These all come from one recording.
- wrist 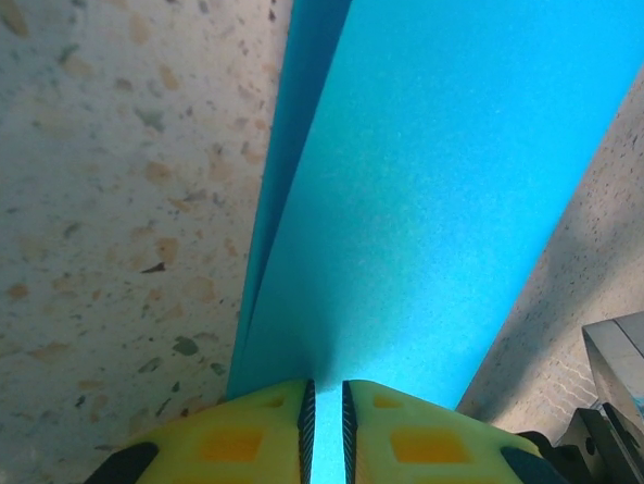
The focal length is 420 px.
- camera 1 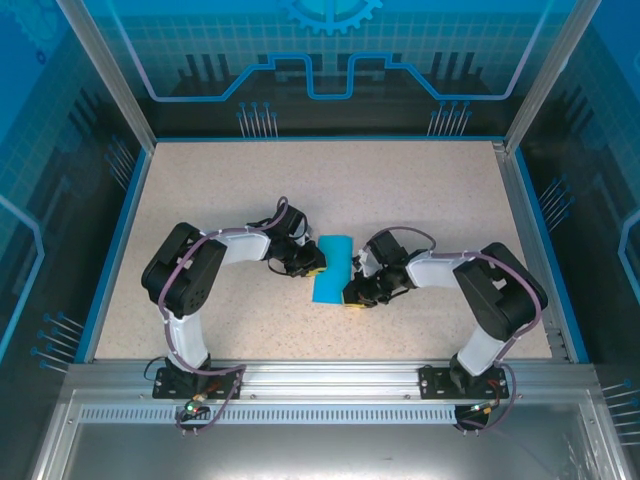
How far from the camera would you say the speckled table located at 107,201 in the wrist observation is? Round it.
5 cm
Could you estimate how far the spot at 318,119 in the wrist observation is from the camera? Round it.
7 cm
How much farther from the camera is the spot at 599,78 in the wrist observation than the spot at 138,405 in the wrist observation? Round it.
6 cm
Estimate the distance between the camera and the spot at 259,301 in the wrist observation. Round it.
7 cm
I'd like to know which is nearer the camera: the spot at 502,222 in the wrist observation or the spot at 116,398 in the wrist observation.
the spot at 116,398 in the wrist observation
